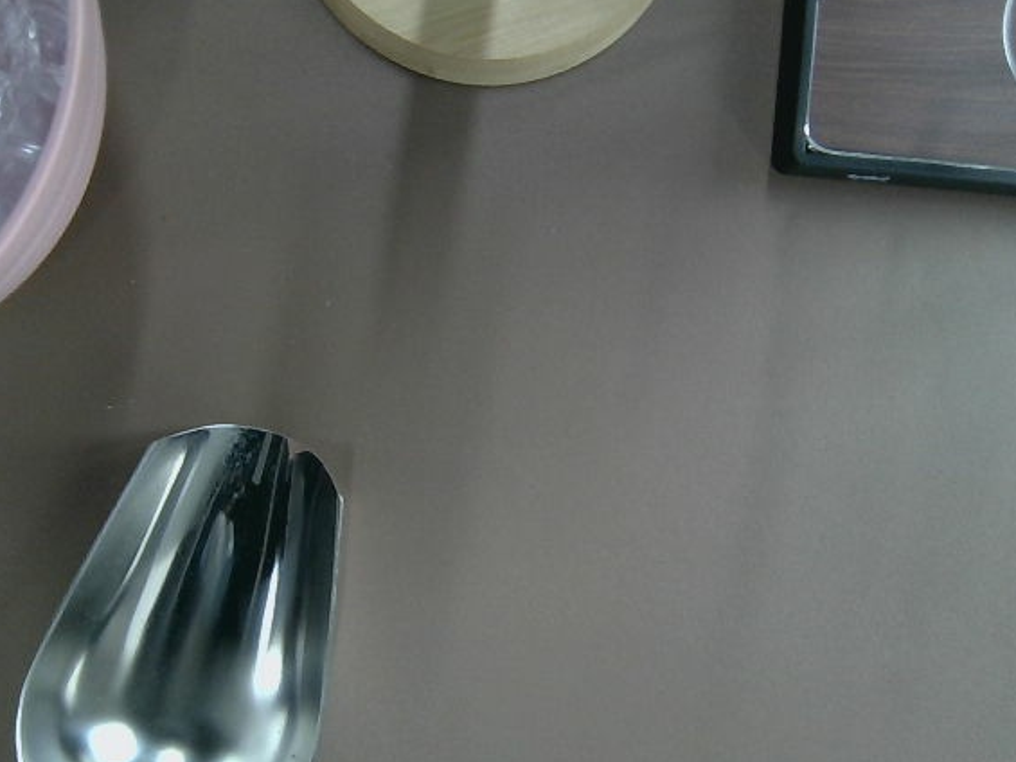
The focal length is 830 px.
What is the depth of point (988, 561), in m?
0.327
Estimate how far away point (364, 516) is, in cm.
31.3
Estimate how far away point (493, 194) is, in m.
0.310
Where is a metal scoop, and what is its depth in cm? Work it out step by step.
Pixel: (171, 703)
Edges: (50, 628), (324, 659)
Size in pixels = √((324 - 50)² + (659 - 628)²) = 276 px
True size ≈ 9.1 cm
Depth = focal length · true size / size in pixels = 830 · 9.1 / 276 = 27.4 cm
